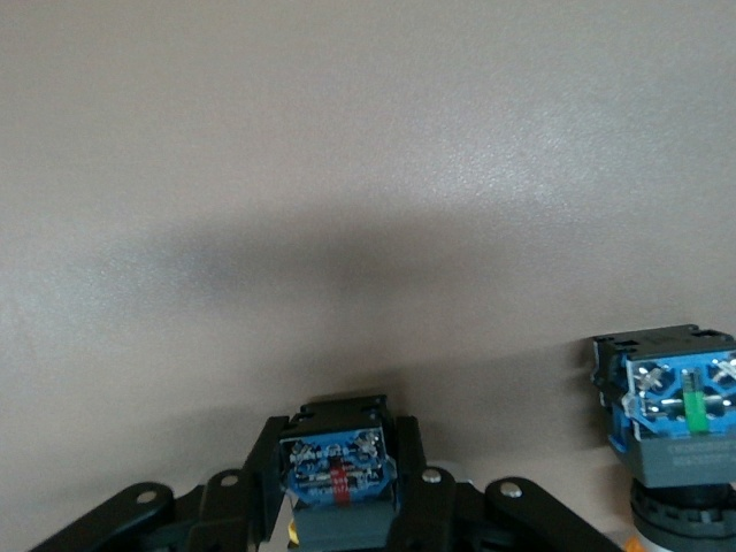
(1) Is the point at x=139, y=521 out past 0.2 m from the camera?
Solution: No.
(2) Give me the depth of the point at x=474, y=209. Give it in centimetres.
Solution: Approx. 14.8 cm.
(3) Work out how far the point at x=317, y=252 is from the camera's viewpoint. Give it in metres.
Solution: Approx. 0.156 m.
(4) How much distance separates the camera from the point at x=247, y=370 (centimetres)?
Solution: Approx. 16.5 cm.
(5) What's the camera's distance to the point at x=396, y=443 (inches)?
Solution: Approx. 5.8 in.
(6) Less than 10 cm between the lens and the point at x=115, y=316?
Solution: No.
